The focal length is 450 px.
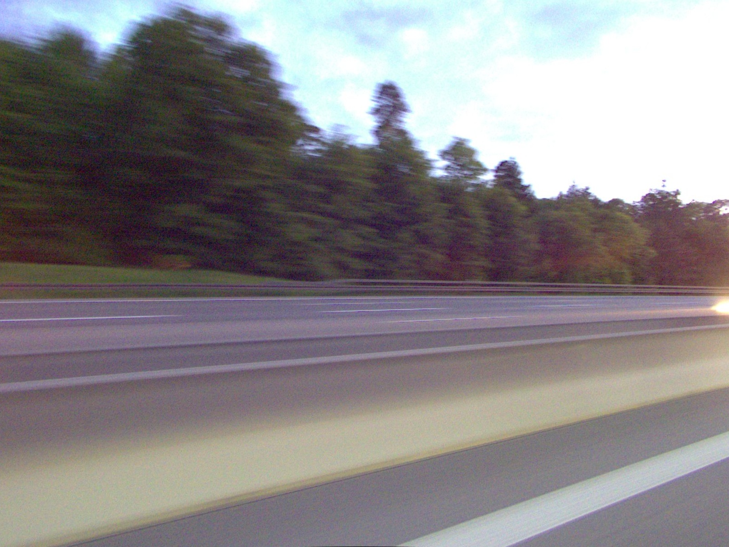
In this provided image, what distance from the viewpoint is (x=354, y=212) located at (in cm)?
4032

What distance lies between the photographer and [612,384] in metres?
5.16

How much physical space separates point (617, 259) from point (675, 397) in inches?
2810

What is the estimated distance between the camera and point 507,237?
57.5 m

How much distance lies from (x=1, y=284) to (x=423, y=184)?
35.9 metres

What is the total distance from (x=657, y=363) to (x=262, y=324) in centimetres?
965

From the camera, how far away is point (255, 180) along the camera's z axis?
111 feet

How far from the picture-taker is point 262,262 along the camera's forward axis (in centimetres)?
3370

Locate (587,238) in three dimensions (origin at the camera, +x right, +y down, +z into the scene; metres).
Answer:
(29.59, -4.52, 59.49)

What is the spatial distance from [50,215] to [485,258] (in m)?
40.1

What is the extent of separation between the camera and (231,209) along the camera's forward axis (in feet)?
114

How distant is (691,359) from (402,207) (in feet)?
132

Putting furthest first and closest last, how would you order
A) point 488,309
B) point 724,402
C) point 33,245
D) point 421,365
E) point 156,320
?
1. point 33,245
2. point 488,309
3. point 156,320
4. point 724,402
5. point 421,365

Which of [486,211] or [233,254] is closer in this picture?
[233,254]

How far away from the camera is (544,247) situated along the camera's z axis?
65407mm

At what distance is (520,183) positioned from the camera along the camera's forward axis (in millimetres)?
71176

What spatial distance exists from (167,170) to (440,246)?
92.9 feet

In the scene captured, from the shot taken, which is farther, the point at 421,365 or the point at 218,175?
the point at 218,175

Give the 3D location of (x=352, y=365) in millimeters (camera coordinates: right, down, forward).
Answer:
(-89, 697, 3515)

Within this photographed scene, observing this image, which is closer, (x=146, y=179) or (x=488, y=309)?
(x=488, y=309)

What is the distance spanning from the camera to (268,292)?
90.7ft

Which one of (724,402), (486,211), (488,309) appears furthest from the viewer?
(486,211)

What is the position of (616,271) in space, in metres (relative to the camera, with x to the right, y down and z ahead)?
(40.09, -0.30, 71.30)
